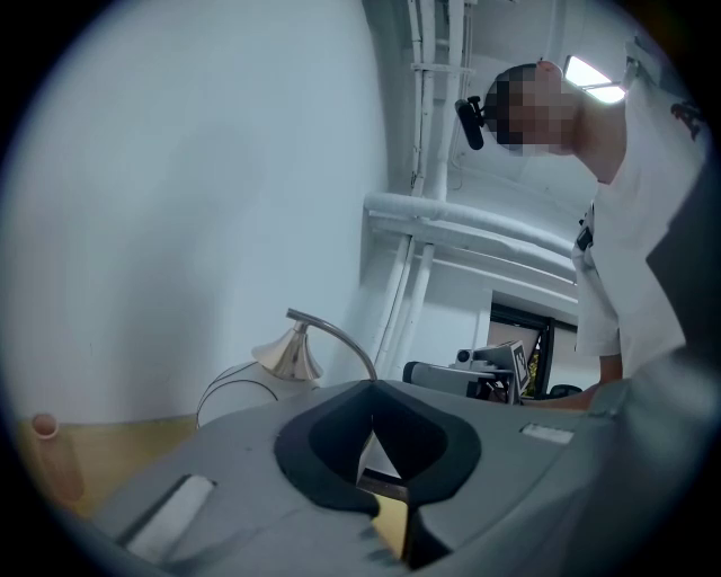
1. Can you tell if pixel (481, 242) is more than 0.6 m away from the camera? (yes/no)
yes
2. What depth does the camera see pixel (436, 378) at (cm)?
14.1
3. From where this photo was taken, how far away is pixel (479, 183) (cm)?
147.2
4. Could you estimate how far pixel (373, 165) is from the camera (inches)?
43.8
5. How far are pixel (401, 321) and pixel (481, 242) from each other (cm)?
83.6
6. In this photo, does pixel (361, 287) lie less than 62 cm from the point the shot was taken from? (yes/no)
no
